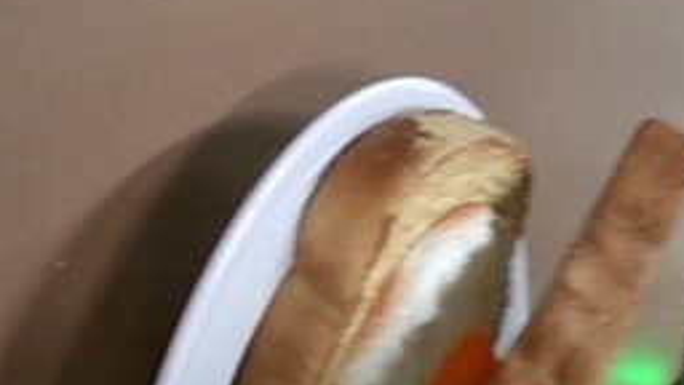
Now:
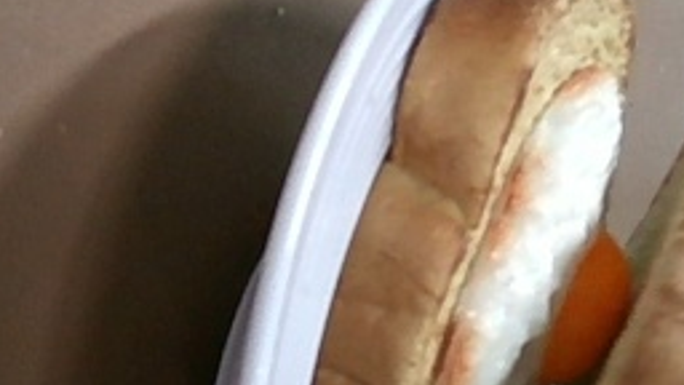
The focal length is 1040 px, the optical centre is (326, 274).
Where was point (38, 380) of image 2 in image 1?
out of view
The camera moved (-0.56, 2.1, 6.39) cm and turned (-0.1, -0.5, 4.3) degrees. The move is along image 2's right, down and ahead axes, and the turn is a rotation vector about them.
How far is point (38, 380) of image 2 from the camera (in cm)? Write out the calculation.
In image 1: out of view, so can't triangulate
Estimated depth ≈ 15.6 cm
